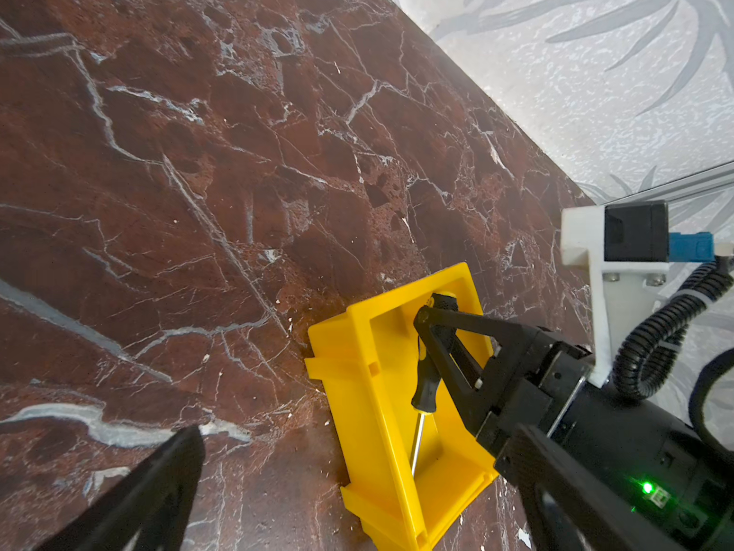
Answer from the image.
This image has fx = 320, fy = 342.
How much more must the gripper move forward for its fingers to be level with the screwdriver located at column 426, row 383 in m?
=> About 0.112 metres
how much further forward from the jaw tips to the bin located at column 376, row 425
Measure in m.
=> About 0.069 metres
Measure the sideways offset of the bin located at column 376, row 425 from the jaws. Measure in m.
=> Right 0.013 metres
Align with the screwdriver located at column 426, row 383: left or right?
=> Right
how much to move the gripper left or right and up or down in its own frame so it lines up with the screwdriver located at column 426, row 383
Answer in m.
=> Right 0.054 metres, then down 0.092 metres
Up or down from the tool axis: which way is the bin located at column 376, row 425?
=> Down
